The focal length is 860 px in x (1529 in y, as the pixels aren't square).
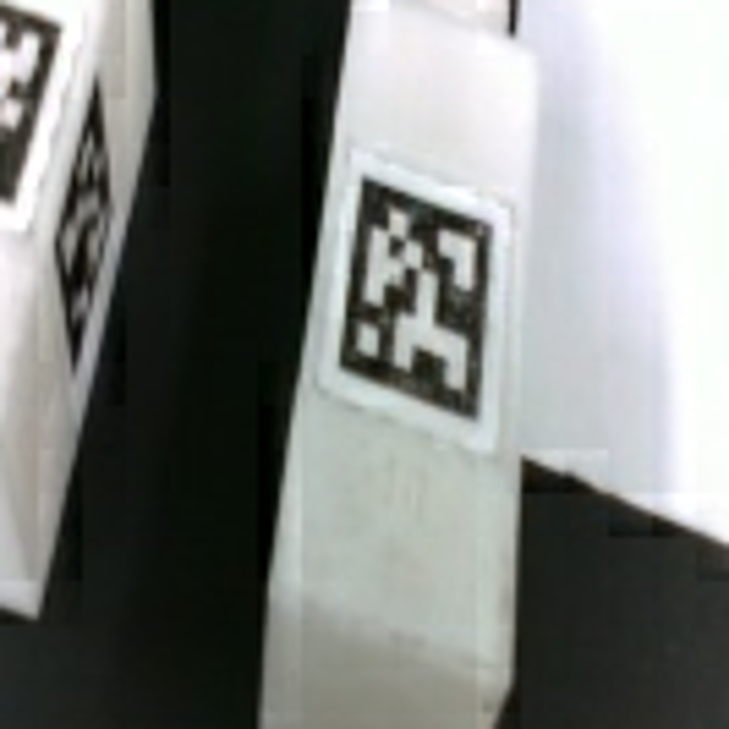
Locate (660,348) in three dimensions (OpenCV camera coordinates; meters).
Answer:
(0.055, -0.002, 0.162)

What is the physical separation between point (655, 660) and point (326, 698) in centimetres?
5.9

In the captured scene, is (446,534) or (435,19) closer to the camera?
(446,534)

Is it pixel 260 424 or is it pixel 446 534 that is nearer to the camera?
pixel 446 534

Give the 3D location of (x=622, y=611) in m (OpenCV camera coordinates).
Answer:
(0.043, 0.023, 0.144)

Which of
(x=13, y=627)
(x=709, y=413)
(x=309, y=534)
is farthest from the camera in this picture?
(x=709, y=413)

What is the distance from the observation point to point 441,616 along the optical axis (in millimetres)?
106

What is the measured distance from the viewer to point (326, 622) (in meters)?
0.11

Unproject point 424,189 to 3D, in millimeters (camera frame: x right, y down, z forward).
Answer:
(9, -14, 128)

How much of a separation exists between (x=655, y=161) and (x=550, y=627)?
0.07 meters

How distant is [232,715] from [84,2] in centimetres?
6.4

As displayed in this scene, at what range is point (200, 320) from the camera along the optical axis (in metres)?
0.15

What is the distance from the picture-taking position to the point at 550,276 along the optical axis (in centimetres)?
16.3

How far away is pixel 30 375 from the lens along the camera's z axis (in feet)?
0.38

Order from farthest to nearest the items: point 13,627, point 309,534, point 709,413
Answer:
point 709,413, point 13,627, point 309,534

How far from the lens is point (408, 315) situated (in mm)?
120

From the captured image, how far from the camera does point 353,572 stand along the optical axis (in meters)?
0.11

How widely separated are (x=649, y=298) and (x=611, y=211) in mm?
13

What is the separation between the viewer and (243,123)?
0.17m

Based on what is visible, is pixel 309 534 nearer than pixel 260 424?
Yes

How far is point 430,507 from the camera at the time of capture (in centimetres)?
11.1

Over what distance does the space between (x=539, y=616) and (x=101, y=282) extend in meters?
0.08
